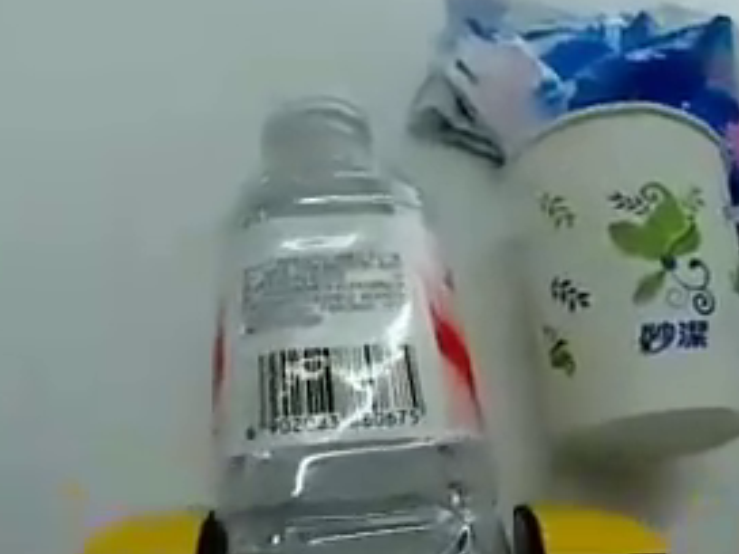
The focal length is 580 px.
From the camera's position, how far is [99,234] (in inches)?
6.97

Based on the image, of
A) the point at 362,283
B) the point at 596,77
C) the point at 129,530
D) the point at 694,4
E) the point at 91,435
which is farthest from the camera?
the point at 694,4

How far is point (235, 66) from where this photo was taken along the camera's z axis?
23.3 centimetres

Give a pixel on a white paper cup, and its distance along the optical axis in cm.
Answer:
[645, 278], 12.0 cm

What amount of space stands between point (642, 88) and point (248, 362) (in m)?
0.169

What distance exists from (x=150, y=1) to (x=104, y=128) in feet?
0.343

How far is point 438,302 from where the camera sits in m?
0.113

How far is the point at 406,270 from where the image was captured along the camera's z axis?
113 mm

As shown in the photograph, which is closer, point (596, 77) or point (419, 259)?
point (419, 259)

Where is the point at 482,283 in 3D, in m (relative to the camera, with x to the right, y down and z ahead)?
(0.036, 0.002, 0.182)

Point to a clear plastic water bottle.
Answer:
(349, 416)

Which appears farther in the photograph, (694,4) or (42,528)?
(694,4)

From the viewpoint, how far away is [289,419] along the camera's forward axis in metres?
0.095

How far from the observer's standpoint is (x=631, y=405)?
0.367 ft

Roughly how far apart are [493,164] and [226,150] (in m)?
0.100

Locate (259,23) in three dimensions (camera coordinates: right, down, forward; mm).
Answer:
(-53, -123, 255)

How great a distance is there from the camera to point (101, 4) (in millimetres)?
259

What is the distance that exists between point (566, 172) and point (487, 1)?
154 millimetres

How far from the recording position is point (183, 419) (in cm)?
14.6
